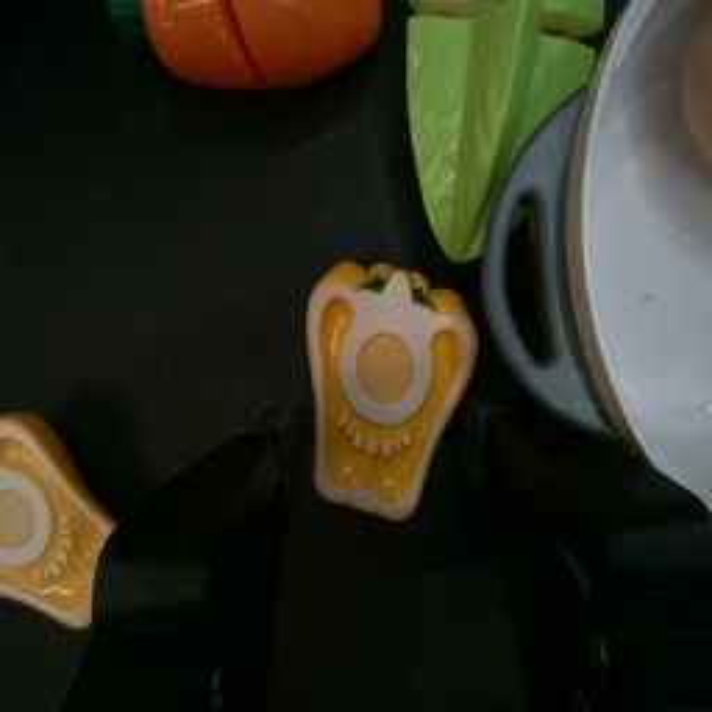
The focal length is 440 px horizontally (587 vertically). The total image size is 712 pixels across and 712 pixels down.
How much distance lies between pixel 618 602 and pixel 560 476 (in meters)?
0.02

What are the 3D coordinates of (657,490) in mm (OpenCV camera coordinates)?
(53, 18, 76)

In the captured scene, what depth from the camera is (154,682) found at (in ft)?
0.21

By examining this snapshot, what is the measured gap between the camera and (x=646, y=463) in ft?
0.28

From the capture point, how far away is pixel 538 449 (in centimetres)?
9.5

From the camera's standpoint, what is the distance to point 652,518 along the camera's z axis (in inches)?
2.82

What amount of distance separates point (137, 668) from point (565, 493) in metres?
0.08

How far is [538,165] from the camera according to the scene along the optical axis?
0.277 ft

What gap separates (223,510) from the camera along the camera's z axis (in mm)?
81

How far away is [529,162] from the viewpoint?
0.09 m

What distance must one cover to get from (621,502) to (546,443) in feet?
0.07

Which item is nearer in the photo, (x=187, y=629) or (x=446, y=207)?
(x=187, y=629)

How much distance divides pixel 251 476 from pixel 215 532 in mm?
18

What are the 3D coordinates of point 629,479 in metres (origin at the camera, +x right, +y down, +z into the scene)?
(0.051, 0.017, 0.080)

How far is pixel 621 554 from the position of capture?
0.07 m

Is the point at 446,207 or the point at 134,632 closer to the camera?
the point at 134,632

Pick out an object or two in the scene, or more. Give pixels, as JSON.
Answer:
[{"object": "white bowl", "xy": [654, 223]}]
